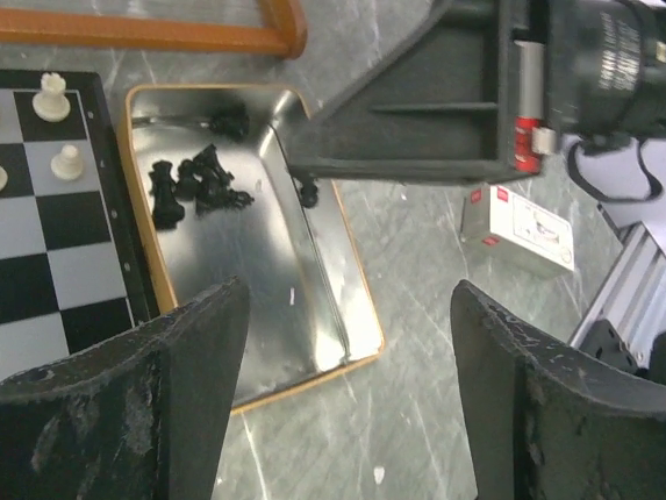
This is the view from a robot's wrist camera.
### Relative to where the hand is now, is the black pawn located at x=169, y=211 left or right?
I'd say left.

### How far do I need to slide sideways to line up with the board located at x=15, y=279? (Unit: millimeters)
Best guess: 171 mm left.

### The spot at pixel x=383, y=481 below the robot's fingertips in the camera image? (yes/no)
Yes.

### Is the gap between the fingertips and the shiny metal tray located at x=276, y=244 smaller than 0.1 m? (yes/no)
no

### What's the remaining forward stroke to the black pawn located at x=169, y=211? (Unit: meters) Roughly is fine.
Roughly 0.12 m.

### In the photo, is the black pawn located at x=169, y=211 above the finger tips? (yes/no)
Yes.

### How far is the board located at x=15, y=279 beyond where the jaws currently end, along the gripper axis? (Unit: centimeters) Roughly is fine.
The board located at x=15, y=279: 6 cm.

